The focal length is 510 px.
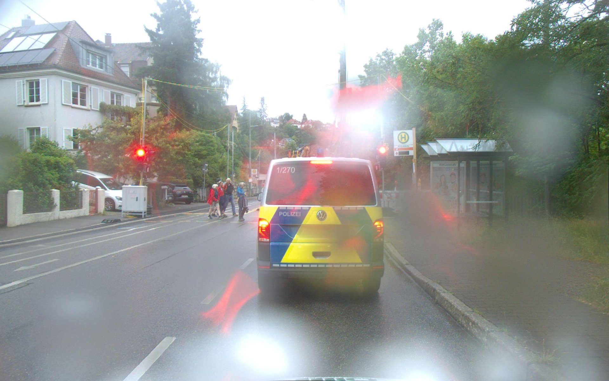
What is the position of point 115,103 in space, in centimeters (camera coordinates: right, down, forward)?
(-1494, -620, 3944)

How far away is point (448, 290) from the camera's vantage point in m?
6.99

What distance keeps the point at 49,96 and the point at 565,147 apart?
3062 centimetres

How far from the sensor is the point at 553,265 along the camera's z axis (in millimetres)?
9462

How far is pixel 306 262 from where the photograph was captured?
22.9 feet

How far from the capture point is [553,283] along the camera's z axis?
776cm

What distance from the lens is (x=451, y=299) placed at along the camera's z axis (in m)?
6.64

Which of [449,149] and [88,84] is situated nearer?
[449,149]

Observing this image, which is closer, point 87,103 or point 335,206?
point 335,206

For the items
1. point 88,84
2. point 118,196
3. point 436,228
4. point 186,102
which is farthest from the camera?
point 186,102

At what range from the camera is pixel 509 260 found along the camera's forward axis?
10.2 m

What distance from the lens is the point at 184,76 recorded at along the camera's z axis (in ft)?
147

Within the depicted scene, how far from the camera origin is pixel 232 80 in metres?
64.7

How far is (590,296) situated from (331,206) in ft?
11.3

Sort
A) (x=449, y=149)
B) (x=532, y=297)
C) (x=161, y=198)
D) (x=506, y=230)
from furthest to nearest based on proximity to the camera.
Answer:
1. (x=161, y=198)
2. (x=449, y=149)
3. (x=506, y=230)
4. (x=532, y=297)

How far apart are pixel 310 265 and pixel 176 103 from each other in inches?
1604

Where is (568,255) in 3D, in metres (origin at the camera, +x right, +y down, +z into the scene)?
(5.23, 1.31, 10.36)

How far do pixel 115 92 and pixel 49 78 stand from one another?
603 cm

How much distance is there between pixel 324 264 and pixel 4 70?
118 ft

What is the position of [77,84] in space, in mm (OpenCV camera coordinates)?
(-16113, -6770, 35578)

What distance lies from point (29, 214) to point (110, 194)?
339 inches

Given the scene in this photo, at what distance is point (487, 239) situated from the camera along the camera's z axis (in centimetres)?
1235

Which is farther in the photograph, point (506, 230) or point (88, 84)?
point (88, 84)
